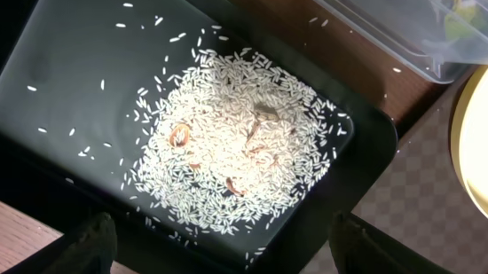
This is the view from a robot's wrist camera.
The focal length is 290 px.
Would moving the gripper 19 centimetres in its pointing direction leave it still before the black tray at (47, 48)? no
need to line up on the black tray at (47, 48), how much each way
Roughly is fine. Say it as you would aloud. left by twelve centimetres, up by three centimetres
